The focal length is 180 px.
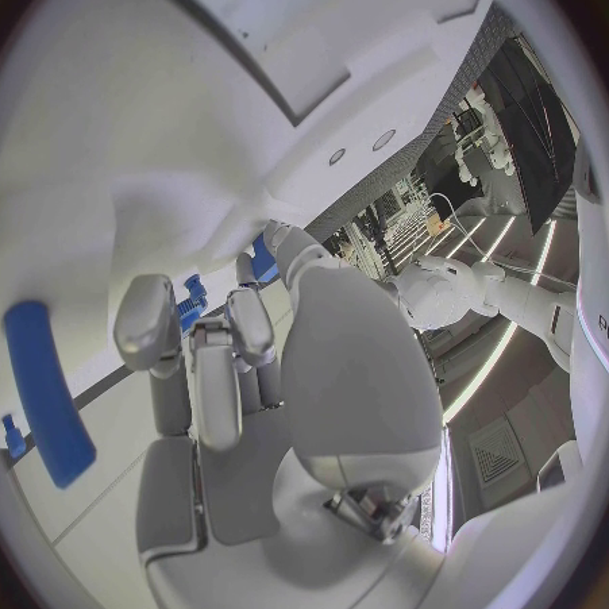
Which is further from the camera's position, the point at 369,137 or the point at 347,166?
the point at 347,166

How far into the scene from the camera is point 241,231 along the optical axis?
0.120 m

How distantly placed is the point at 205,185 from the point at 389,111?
0.115 m

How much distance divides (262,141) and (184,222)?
4.6 cm

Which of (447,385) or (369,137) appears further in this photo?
(447,385)

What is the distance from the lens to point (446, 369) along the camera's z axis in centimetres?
204.7

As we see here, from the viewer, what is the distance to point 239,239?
129 millimetres

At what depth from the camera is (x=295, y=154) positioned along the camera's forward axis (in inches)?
3.13

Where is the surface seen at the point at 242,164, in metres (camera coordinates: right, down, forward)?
(-0.025, -0.047, 0.065)

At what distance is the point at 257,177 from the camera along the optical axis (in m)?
0.079

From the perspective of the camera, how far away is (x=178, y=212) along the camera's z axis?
2.43 inches

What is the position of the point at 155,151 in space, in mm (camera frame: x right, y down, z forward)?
(-41, -35, 33)

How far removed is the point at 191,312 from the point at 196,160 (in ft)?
0.303

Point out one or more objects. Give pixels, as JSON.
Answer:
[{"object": "long blue bar", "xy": [49, 394]}]

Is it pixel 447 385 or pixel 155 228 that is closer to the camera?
pixel 155 228

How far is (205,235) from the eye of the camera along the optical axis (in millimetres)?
93

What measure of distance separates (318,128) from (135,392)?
1272 mm

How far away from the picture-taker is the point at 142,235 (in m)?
0.054
